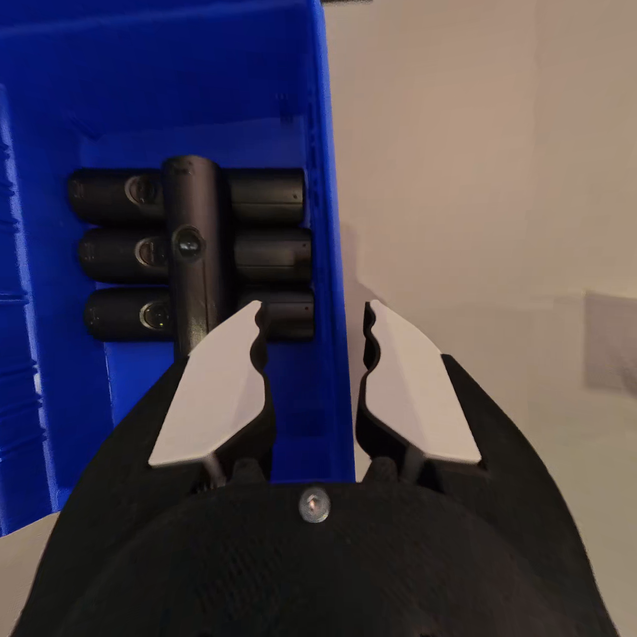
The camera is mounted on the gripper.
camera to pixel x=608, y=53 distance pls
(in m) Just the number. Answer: 0.204
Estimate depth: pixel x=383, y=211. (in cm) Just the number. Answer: 21.6
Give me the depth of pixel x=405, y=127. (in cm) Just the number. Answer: 21.1
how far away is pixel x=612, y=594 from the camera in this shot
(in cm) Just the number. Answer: 25.0
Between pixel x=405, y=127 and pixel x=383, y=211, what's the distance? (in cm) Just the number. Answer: 6.7
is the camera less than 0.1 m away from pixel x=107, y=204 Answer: no
